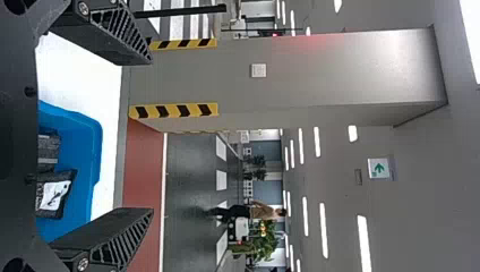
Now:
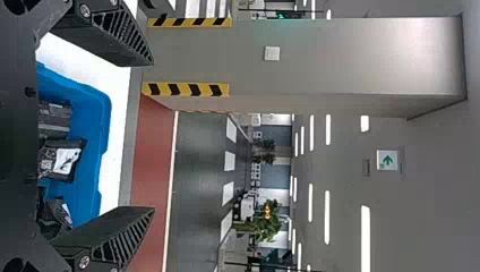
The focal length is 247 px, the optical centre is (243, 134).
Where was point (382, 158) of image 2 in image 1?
[373, 166]
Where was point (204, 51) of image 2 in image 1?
[191, 72]
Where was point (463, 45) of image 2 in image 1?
[438, 54]
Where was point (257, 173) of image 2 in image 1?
[249, 191]
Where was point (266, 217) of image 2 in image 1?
[262, 234]
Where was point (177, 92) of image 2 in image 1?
[165, 114]
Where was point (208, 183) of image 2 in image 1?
[201, 204]
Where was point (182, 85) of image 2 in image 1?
[170, 106]
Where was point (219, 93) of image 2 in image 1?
[208, 112]
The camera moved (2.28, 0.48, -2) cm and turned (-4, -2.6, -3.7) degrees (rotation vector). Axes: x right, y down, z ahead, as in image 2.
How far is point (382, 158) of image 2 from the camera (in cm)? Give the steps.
Same point in image 1: (373, 166)
Lens distortion: small
Corrected for the turn = (373, 166) rotated by (4, 2.6, 3.7) degrees = (385, 158)
Disparity in x = 385 - 382 = 3 px, too small to triangulate
Depth ≈ 284.6 cm
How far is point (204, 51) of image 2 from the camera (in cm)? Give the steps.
Same point in image 1: (191, 72)
Lens distortion: small
Corrected for the turn = (191, 72) rotated by (4, 2.6, 3.7) degrees = (206, 51)
Disparity in x = 206 - 204 = 2 px, too small to triangulate
Depth ≈ 221.2 cm
